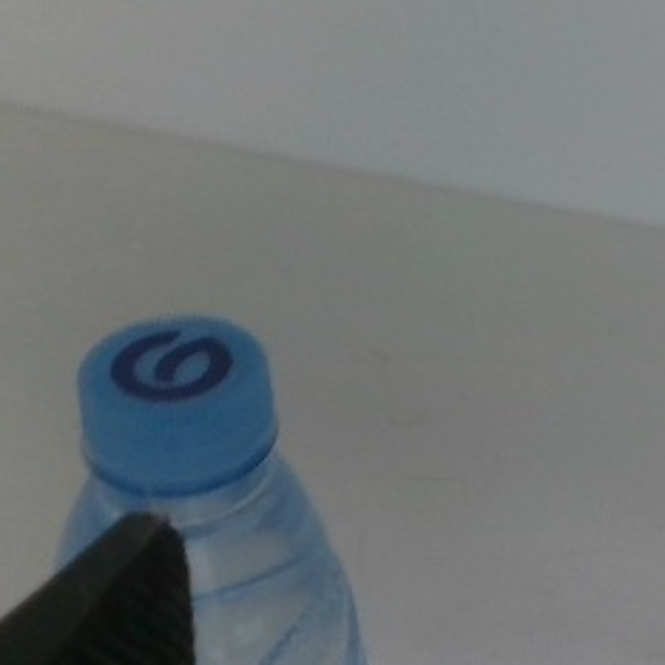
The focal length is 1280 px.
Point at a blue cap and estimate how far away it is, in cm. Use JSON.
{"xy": [174, 382], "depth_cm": 21.4}
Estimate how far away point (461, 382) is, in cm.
47.4
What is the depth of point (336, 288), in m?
0.53
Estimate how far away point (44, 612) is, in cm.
9.5
